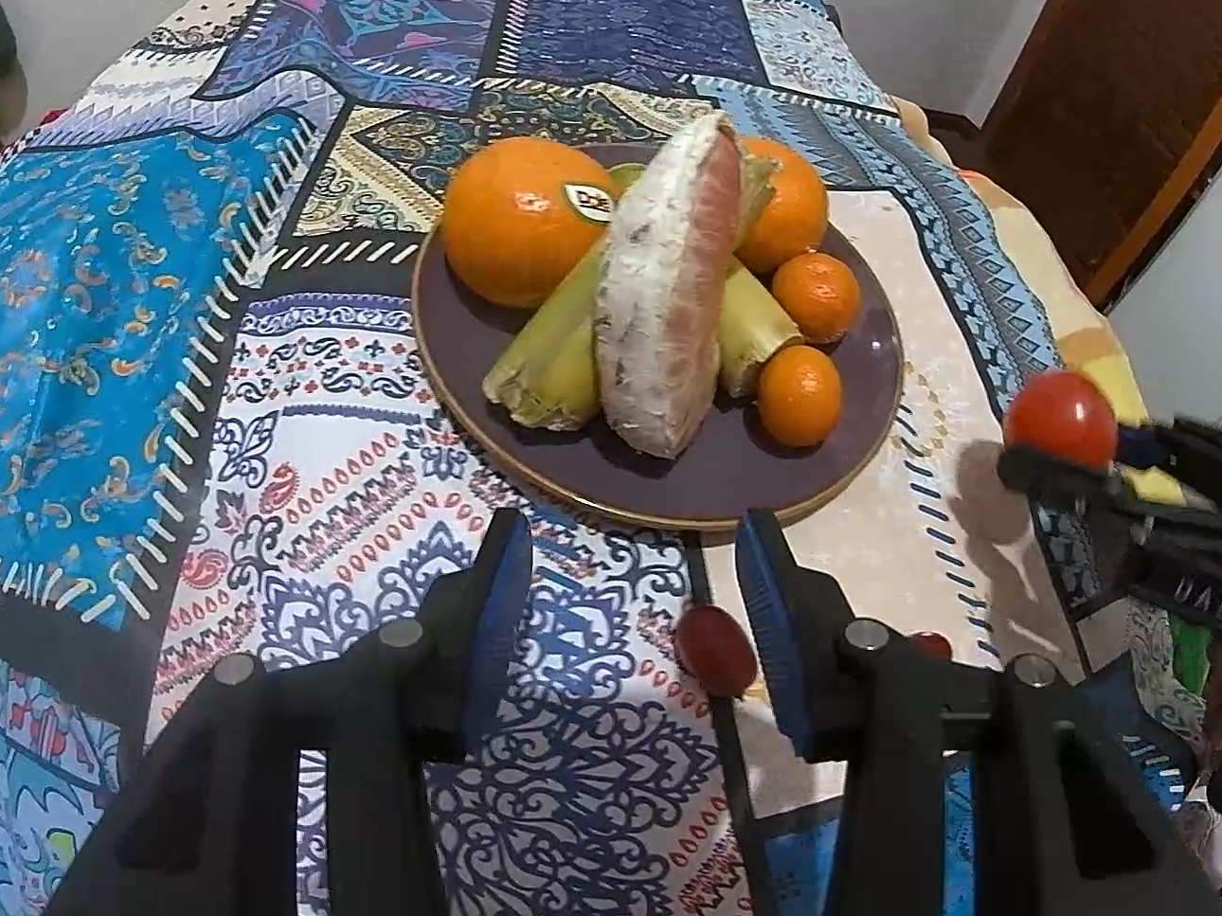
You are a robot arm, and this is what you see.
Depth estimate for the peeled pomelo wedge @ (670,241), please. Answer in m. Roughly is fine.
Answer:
0.14 m.
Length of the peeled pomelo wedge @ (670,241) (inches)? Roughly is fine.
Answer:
4 in.
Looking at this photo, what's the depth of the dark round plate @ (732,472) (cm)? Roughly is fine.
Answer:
19 cm.
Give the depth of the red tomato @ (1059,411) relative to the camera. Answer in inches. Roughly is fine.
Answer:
7 in.
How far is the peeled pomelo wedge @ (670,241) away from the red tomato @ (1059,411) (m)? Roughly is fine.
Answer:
0.16 m.
